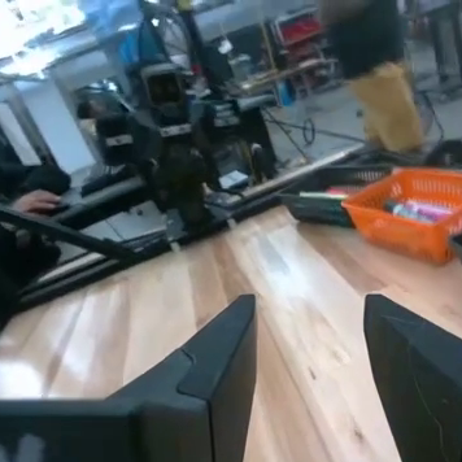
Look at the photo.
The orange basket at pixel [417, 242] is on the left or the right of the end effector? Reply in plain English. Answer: From the hand's current position, the orange basket at pixel [417, 242] is to the right.
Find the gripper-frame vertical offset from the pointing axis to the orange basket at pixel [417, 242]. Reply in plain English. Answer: The gripper's vertical error to the orange basket at pixel [417, 242], expressed in its own frame, is 10.4 cm down.
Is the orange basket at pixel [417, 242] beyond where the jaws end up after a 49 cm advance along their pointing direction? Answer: no
